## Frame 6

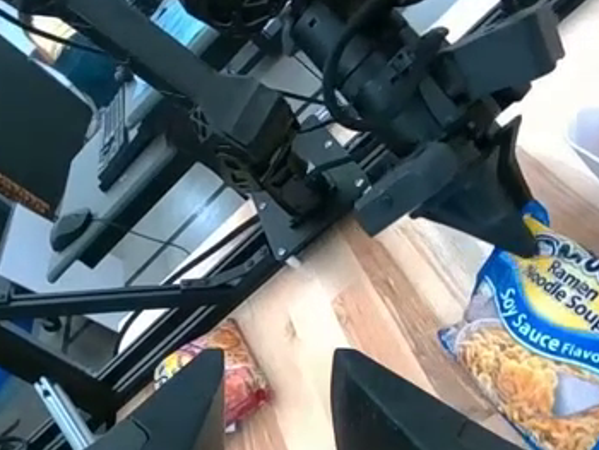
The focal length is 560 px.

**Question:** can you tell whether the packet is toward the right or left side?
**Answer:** right

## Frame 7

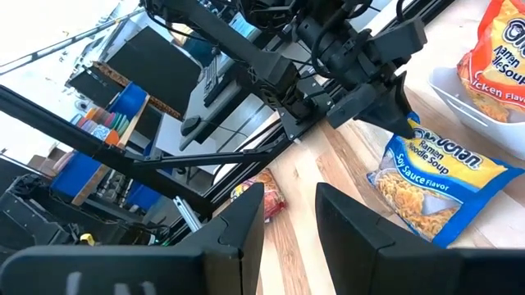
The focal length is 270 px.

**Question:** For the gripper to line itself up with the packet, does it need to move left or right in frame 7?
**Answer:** right

